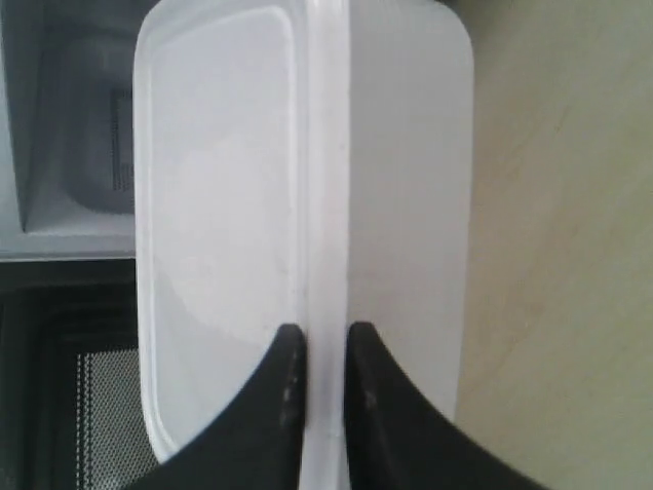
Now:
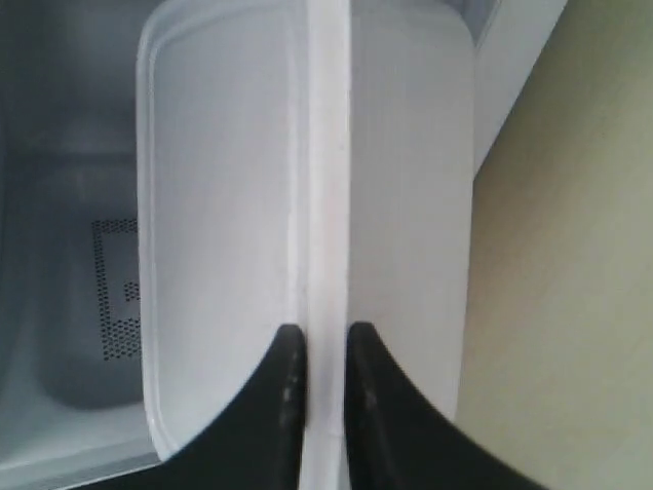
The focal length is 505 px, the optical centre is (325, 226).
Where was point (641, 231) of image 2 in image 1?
[501, 96]
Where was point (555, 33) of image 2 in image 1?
out of view
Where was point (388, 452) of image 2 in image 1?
on the gripper
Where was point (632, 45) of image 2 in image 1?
out of view
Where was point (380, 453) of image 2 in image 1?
on the gripper
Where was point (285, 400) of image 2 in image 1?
on the gripper
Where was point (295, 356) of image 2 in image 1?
on the gripper
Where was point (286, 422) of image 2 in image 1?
on the gripper
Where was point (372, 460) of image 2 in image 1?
on the gripper
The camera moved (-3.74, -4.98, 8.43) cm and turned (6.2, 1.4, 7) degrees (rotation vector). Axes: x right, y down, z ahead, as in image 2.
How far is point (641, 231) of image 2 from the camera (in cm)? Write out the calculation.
Same point in image 1: (501, 96)
Lens distortion: small
Without the rotation = (501, 96) rotated by (-6.2, -1.4, -7) degrees = (470, 135)
Parallax in x = 470 - 641 = -171 px
Pixels from centre = 470 - 325 = 145 px
Depth = (focal length * move right - pixels from centre * move ahead) / parallax = (505 * (-3.74) - 145 * 8.43) / (-171) = (-1888.7 - 1222.35) / (-171) = -3111.05 / (-171) = 18.2 cm
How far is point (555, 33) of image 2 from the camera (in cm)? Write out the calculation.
Same point in image 1: out of view, so can't triangulate
Estimated depth ~ 20.9 cm
